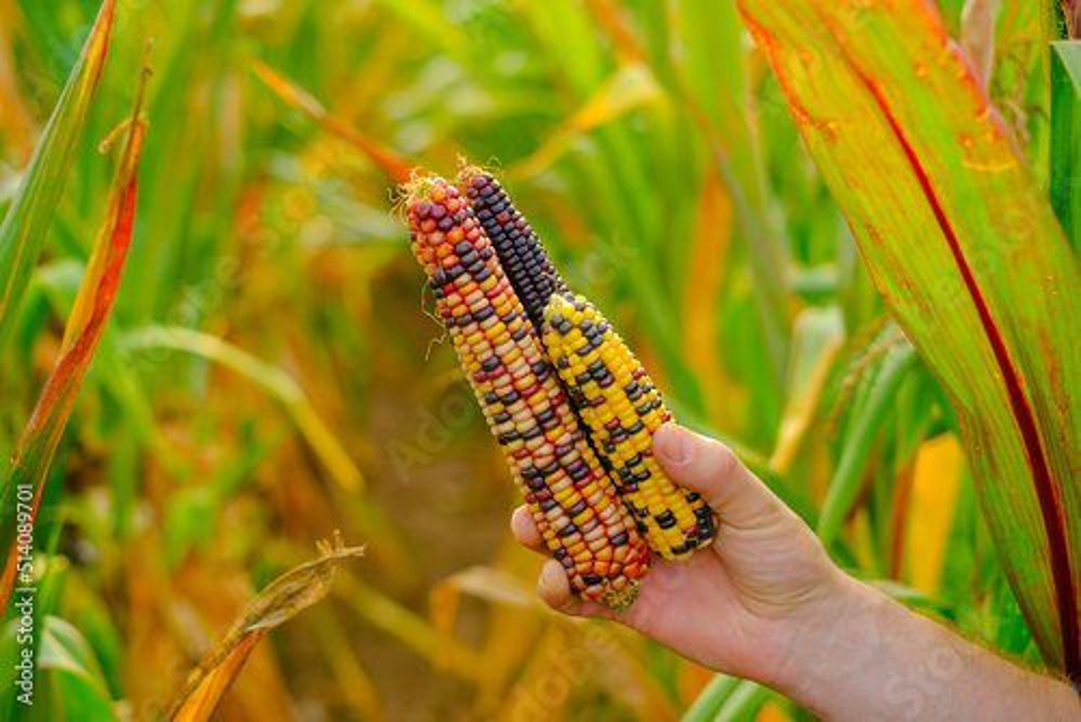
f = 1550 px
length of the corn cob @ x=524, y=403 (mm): 185
